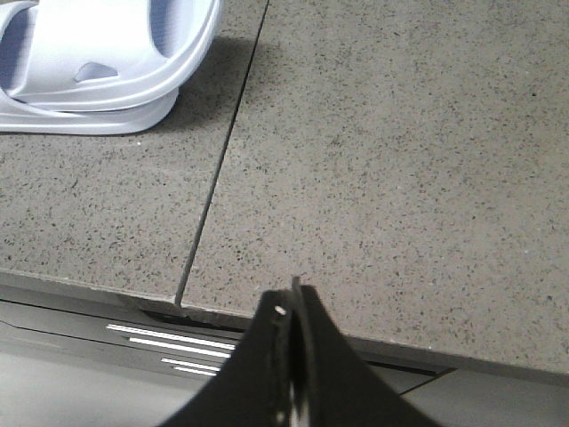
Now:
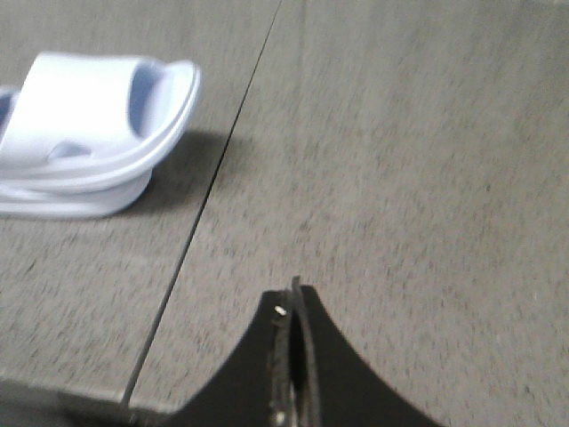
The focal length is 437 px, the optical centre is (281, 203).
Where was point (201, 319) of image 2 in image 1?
[238, 233]
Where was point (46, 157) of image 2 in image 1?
[74, 78]
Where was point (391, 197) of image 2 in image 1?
[428, 108]
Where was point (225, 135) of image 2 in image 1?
[251, 41]
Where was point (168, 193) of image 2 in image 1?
[198, 107]
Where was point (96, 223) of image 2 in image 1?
[130, 141]
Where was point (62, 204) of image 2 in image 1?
[97, 121]
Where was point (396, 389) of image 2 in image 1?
[423, 297]
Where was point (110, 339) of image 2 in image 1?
[156, 251]
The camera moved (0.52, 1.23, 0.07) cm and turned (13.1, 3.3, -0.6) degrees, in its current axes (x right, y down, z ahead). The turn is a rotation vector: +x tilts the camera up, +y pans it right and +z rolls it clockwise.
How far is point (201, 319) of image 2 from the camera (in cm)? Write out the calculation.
Match in image 1: (238, 233)
Lens distortion: small
With the camera's turn undone = (238, 233) rotated by (-13.1, -3.3, 0.6) degrees = (209, 337)
Shift in y = 337 - 319 = 18 px
Pixels from centre = 337 - 203 = 134 px
Depth = (focal length * move down - pixels from centre * move ahead) / shift = (437 * 1.23 - 134 * 0.07) / 18 = (537.51 - 9.38) / 18 = 528.13 / 18 = 29.3 cm
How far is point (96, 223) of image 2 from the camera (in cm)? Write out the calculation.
Match in image 1: (130, 141)
Lens distortion: small
With the camera's turn undone = (130, 141) rotated by (-13.1, -3.3, 0.6) degrees = (102, 239)
Shift in y = 239 - 223 = 16 px
Pixels from centre = 239 - 203 = 36 px
Depth = (focal length * move down - pixels from centre * move ahead) / shift = (437 * 1.23 - 36 * 0.07) / 16 = (537.51 - 2.52) / 16 = 534.99 / 16 = 33.4 cm
